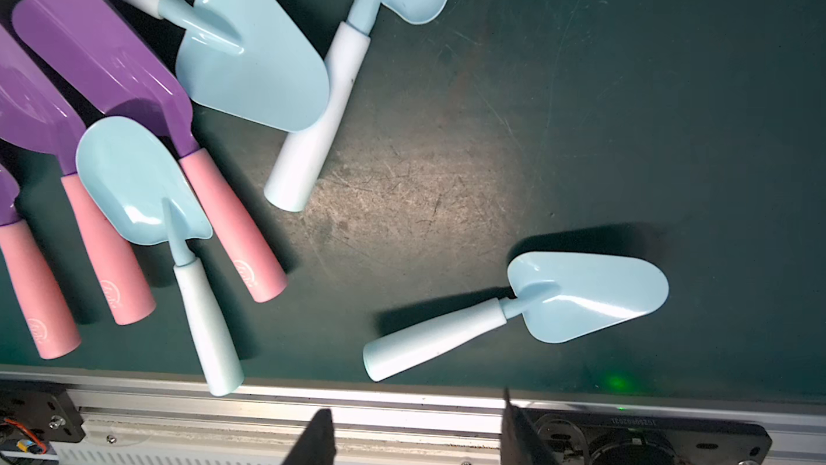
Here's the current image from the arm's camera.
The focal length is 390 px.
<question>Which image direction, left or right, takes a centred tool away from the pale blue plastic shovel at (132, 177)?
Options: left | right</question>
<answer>right</answer>
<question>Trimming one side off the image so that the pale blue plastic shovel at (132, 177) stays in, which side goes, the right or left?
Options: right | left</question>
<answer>right</answer>
